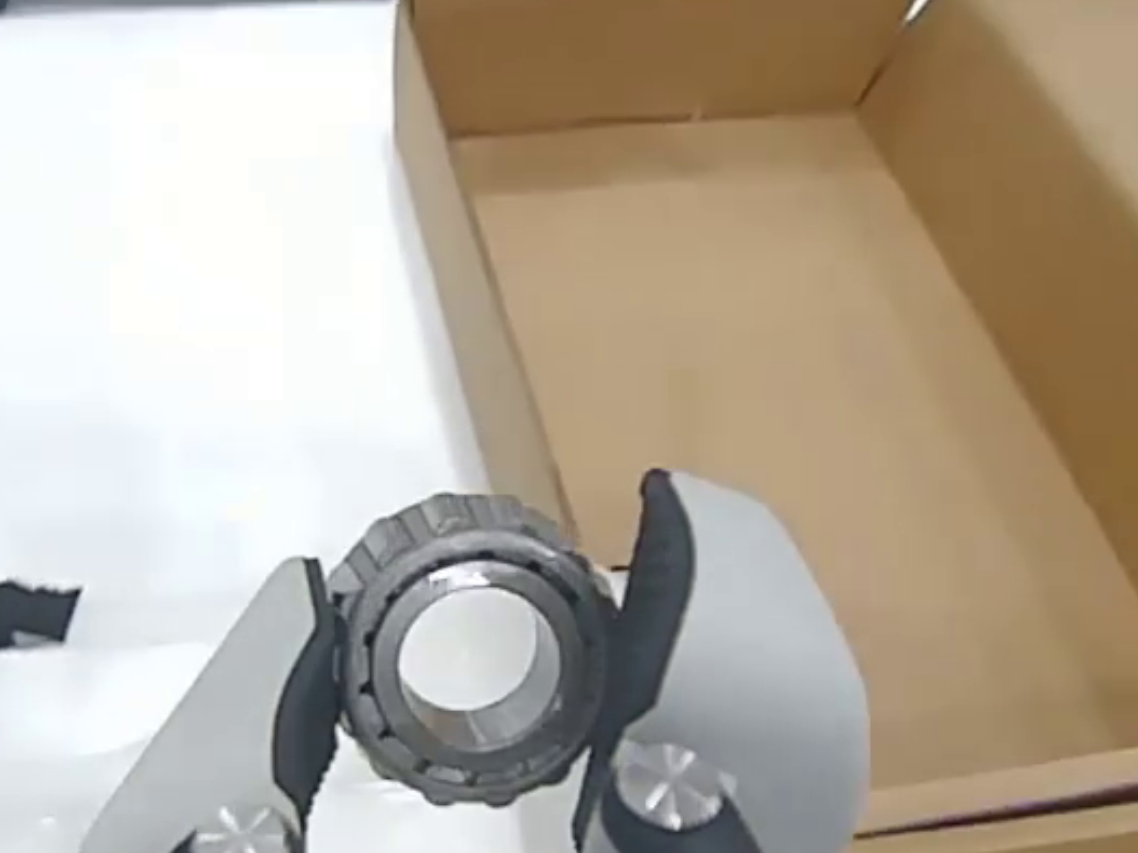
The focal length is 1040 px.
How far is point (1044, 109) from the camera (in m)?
0.35
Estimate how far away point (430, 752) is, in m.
0.12
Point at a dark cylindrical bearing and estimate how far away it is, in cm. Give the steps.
Position in the image: (441, 547)
Endpoints: (471, 495), (471, 802)
Size in the image = 802 - 495 = 307 px
Real size ≈ 3.7 cm
Depth = focal length * real size / size in the image = 1040 * 3.7 / 307 = 12.5 cm
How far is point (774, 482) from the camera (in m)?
0.34
